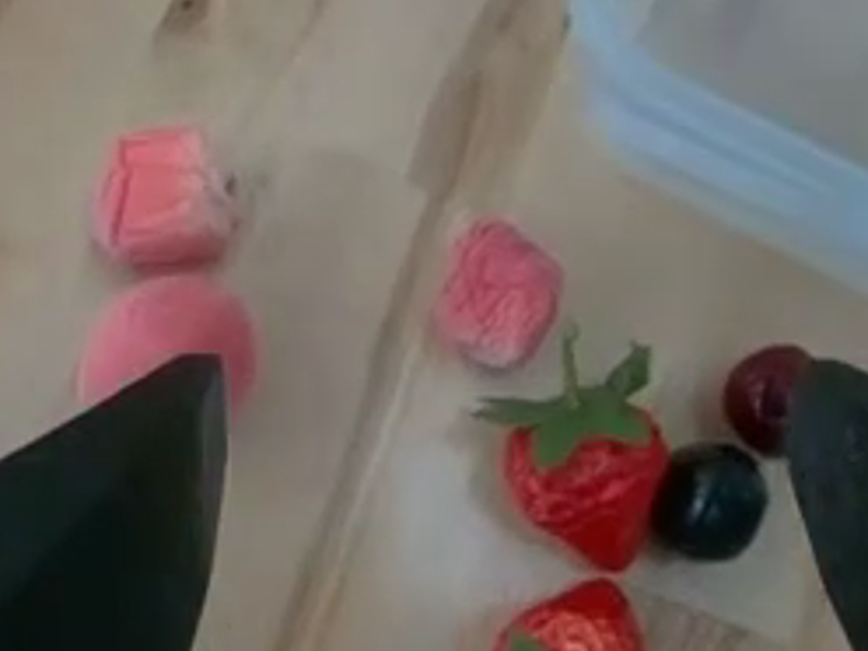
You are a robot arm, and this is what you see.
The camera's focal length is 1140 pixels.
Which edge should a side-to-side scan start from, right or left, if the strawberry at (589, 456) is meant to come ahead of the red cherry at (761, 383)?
left
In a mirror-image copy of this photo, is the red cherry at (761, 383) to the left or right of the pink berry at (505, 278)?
left
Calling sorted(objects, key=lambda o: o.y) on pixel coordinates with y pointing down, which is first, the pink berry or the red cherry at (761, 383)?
the pink berry
